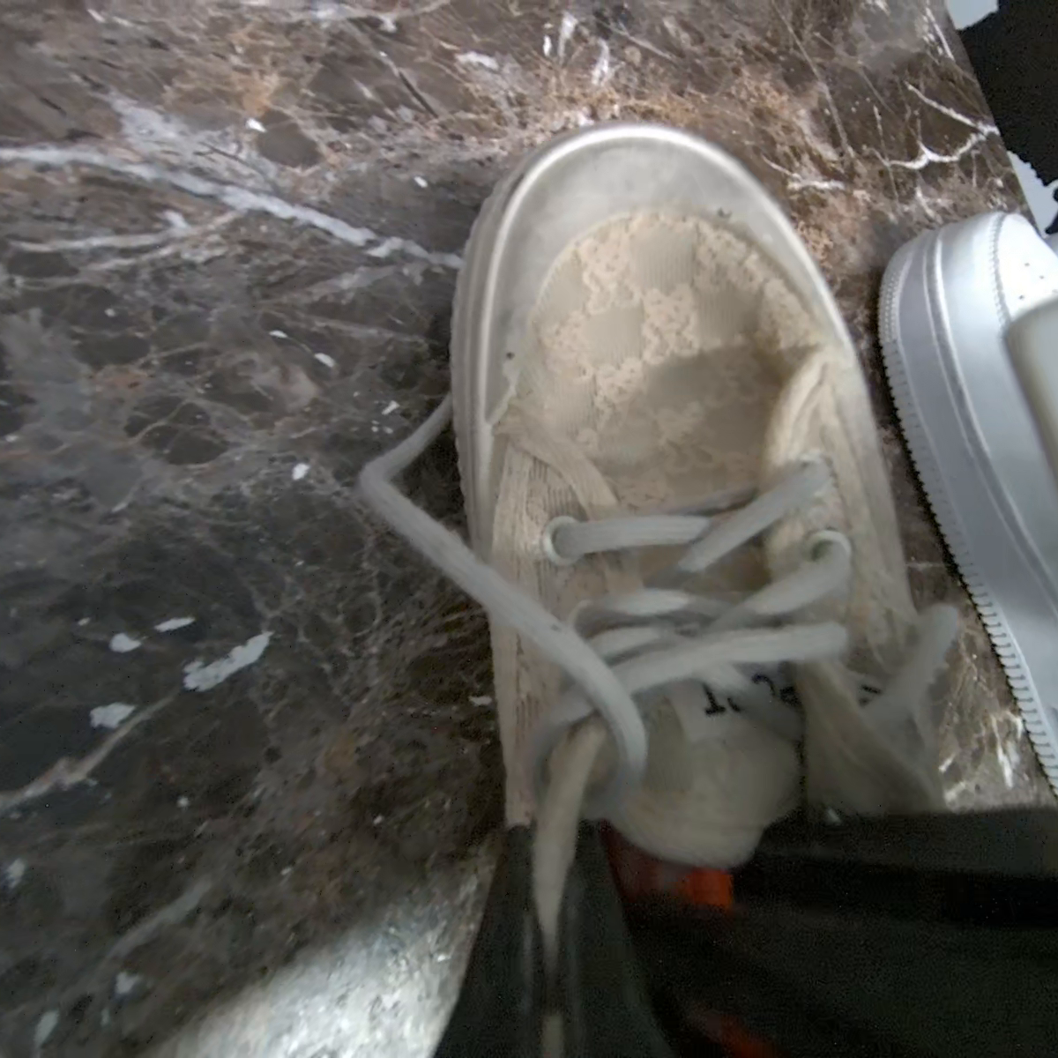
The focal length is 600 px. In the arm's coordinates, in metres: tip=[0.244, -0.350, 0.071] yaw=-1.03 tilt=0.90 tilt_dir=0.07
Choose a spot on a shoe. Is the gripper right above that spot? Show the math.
Shoe: at (653, 383)
Spot straight below the gripper: (421, 804)
Offset right in the image ≈ 0.030 m
Offset up in the image ≈ 0.086 m
Image right, in the arm's axes = (cos(yaw), sin(yaw)) = (cos(-1.03), sin(-1.03)) = (0.515, -0.857)
Image up, in the arm's axes = (-sin(yaw), cos(yaw)) = (0.857, 0.515)
Move = offset right × image right + offset up × image up = 0.030 × (0.515, -0.857) + 0.086 × (0.857, 0.515) = (0.089, 0.019) m
Goal = tip + move = (0.244, -0.350) + (0.089, 0.019) = (0.333, -0.331) m
Length of the move = √(0.089² + 0.019²) = 0.091 m
Lined up (within 0.02 m)? 0.091 ≥ 0.02, so no
